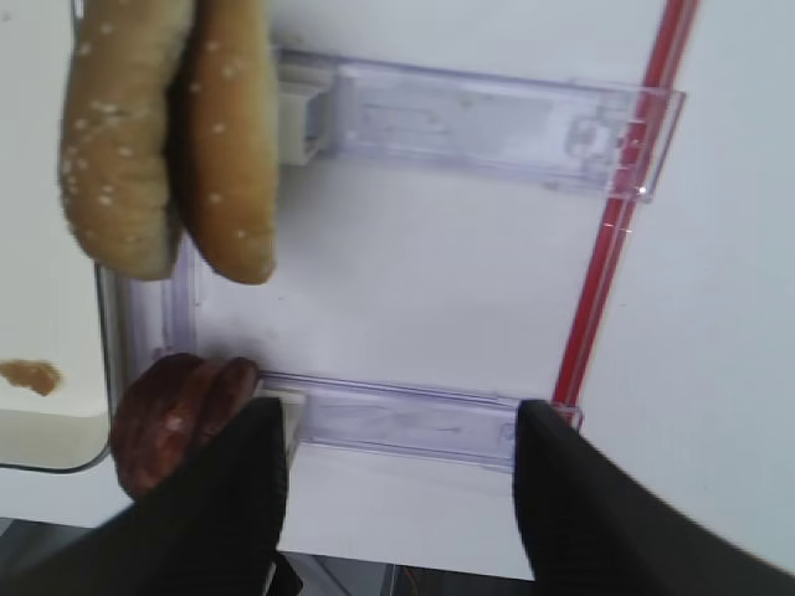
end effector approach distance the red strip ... 12.2 cm
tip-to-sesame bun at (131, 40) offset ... 5.6 cm left, 7.4 cm up and 4.0 cm forward
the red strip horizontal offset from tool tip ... 7.3 cm right
